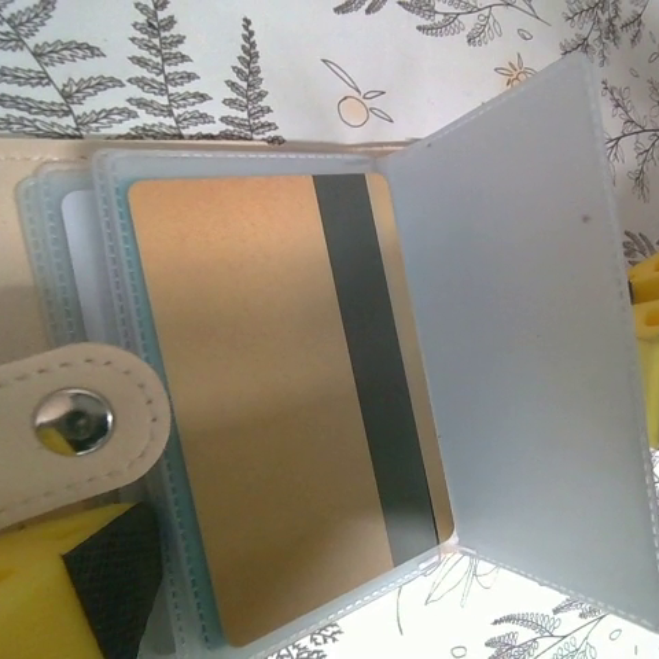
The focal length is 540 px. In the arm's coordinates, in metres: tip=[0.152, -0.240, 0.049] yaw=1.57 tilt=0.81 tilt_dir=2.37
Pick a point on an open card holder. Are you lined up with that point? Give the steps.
Open card holder: pixel (0, 235)
Going straight down, the gripper lands at: (350, 501)
Offset right in the image ≈ -0.062 m
Offset up in the image ≈ 0.051 m
Image right, in the arm's axes = (cos(yaw), sin(yaw)) = (cos(1.57), sin(1.57)) = (0.001, 1.000)
Image up, in the arm's axes = (-sin(yaw), cos(yaw)) = (-1.000, 0.001)
Move = offset right · image right + offset up · image up = -0.062 · (0.001, 1.000) + 0.051 · (-1.000, 0.001) = (-0.051, -0.062) m
New position = tip + move = (0.152, -0.240) + (-0.051, -0.062) = (0.101, -0.302) m
Length of the move = √((-0.051)² + (-0.062)²) = 0.080 m
Lined up (within 0.02 m)? 0.080 ≥ 0.02, so no
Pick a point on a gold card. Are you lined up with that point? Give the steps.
Gold card: pixel (240, 385)
Going straight down, the gripper lands at: (350, 501)
Offset right in the image ≈ -0.024 m
Offset up in the image ≈ 0.025 m
Image right, in the arm's axes = (cos(yaw), sin(yaw)) = (cos(1.57), sin(1.57)) = (0.001, 1.000)
Image up, in the arm's axes = (-sin(yaw), cos(yaw)) = (-1.000, 0.001)
Move = offset right · image right + offset up · image up = -0.024 · (0.001, 1.000) + 0.025 · (-1.000, 0.001) = (-0.025, -0.024) m
New position = tip + move = (0.152, -0.240) + (-0.025, -0.024) = (0.127, -0.264) m
Length of the move = √((-0.025)² + (-0.024)²) = 0.035 m
Lined up (within 0.02 m)? 0.035 ≥ 0.02, so no
